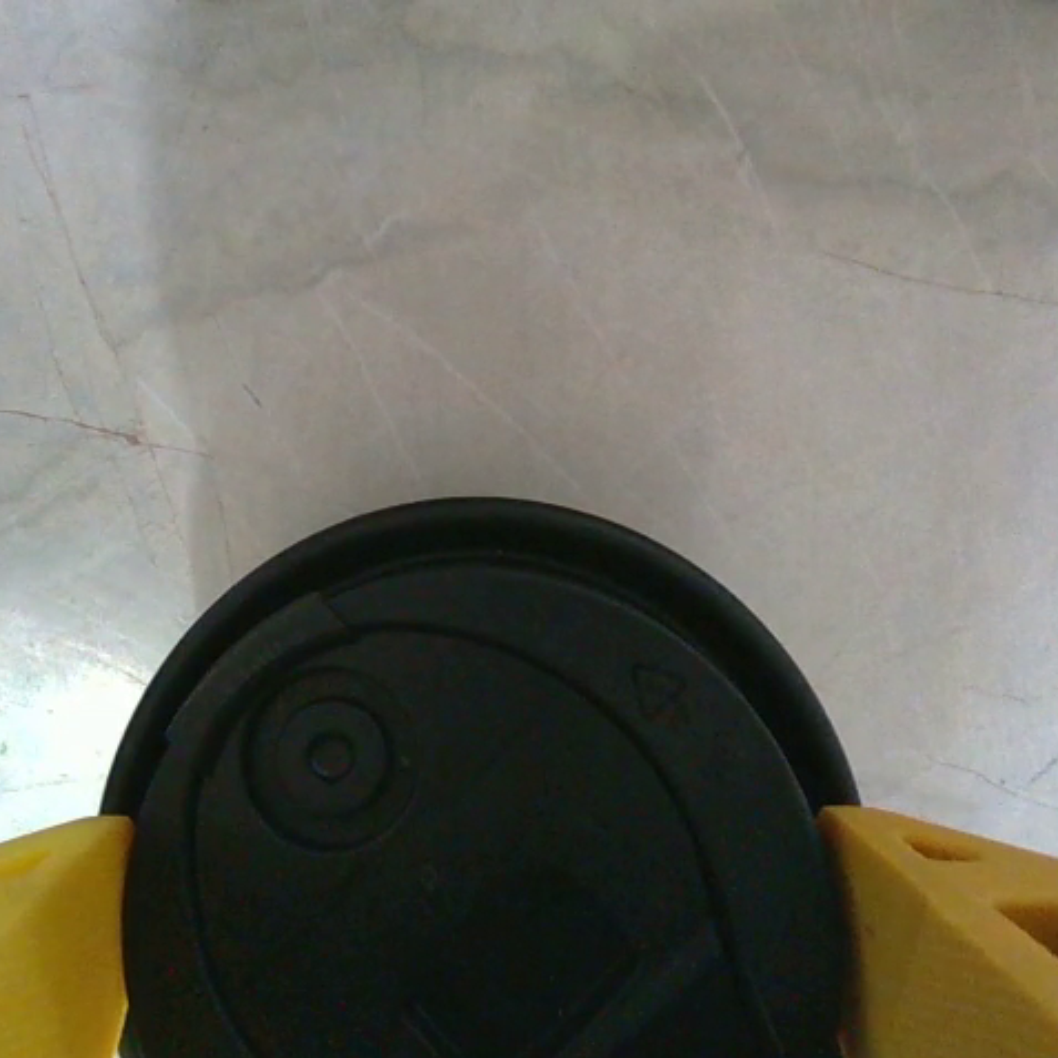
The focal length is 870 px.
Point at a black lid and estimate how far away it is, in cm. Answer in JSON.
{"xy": [473, 781], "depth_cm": 8.6}
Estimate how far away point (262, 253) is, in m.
0.148
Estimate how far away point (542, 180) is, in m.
0.144
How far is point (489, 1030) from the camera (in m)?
0.083
